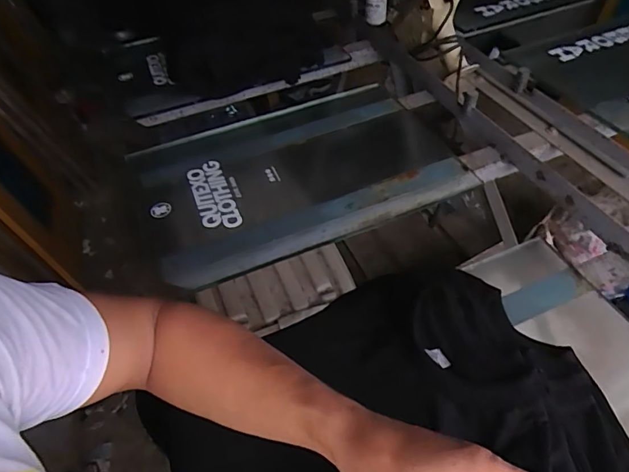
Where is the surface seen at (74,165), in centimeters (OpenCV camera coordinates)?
(-109.5, -32.5, 204.2)

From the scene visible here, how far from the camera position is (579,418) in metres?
0.529

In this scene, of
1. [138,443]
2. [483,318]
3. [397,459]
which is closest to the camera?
[397,459]

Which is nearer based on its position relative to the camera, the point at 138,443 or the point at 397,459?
the point at 397,459

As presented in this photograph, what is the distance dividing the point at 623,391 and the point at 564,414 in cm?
90.8

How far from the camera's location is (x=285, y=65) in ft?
3.746

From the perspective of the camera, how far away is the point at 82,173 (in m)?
2.095

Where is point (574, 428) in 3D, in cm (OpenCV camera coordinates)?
(30.3, 22.4, 52.3)

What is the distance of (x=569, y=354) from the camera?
0.590 metres

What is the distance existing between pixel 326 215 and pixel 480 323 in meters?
0.345

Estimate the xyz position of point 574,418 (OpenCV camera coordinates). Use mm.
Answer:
(306, 216, 529)

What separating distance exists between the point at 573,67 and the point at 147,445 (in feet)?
5.802

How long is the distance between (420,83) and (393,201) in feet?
1.917

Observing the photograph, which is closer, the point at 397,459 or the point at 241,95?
the point at 397,459

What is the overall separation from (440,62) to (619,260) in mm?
684

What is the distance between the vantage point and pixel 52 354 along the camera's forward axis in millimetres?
290

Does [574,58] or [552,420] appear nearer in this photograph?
[552,420]

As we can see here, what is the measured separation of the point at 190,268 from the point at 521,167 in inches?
26.21

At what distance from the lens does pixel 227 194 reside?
884 millimetres

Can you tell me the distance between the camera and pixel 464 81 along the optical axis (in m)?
1.160

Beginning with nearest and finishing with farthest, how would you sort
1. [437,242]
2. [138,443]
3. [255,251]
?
[255,251], [138,443], [437,242]

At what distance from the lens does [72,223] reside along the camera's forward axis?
2.211m

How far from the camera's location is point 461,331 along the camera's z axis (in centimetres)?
57.6
